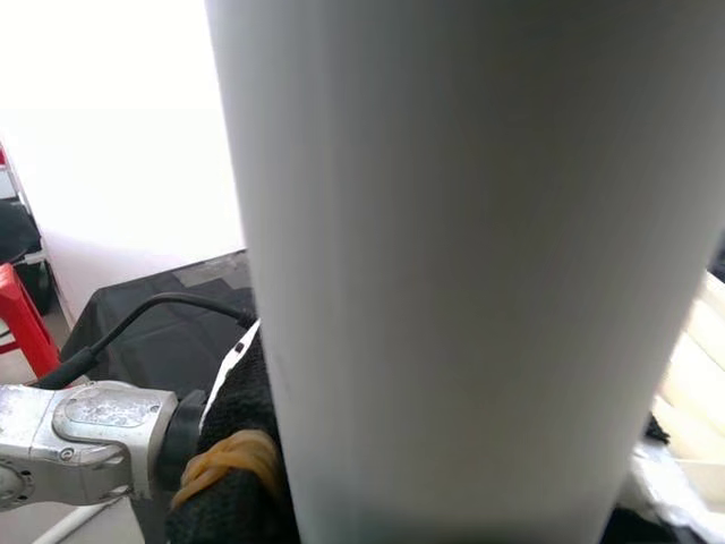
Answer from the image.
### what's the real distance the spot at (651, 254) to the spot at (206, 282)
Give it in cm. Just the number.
67.1

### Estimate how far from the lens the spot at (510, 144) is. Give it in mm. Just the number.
43

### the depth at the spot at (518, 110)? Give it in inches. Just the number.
1.7

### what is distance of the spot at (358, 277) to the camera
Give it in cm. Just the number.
5.1

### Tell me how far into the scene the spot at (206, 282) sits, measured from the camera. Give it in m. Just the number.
0.667

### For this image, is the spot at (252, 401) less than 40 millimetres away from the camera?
No.

